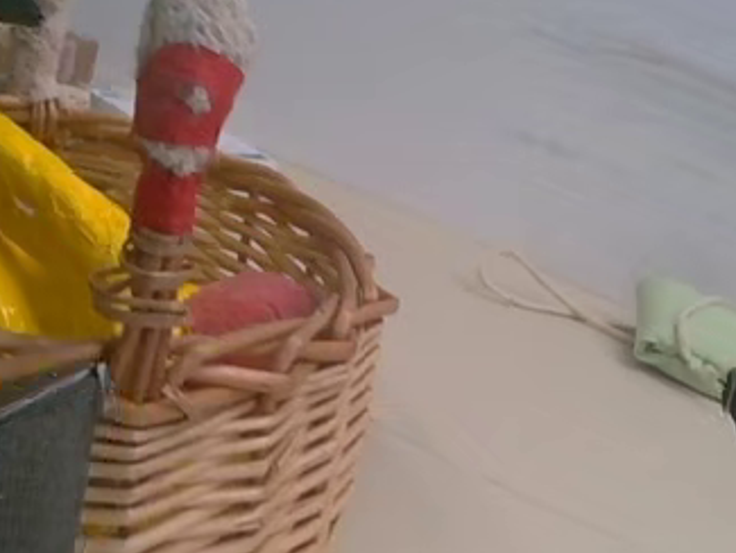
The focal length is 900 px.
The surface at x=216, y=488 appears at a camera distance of 19.6 cm.
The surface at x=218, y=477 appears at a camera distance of 19.2 cm.
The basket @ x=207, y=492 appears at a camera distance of 19.3 cm.
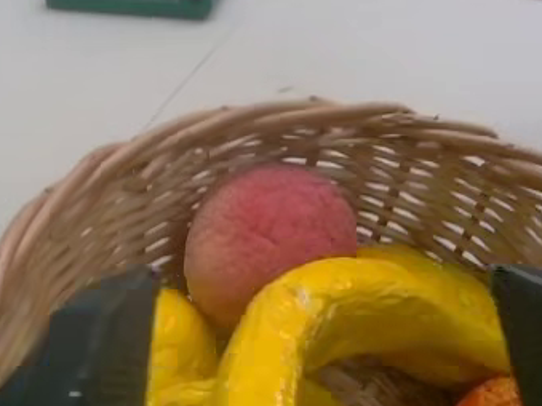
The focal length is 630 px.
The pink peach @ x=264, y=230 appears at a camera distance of 21.1 cm.
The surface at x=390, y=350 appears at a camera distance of 19.8 cm.
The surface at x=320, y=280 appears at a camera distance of 17.8 cm.
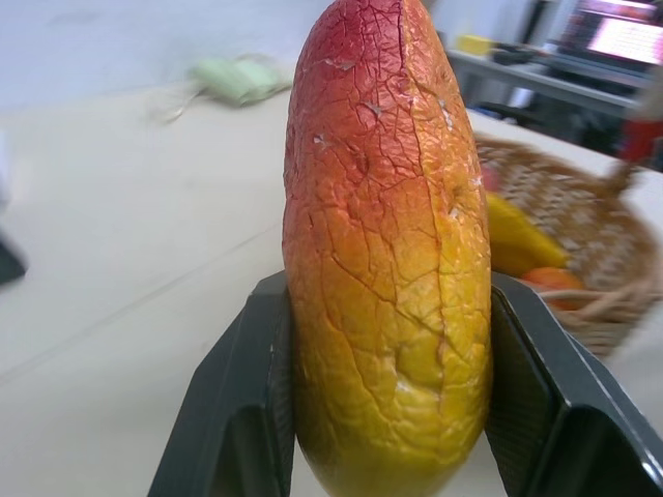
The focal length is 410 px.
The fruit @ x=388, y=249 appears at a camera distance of 6.4 cm.
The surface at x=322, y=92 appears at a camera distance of 8.1 cm.
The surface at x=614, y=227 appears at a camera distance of 27.4 cm.
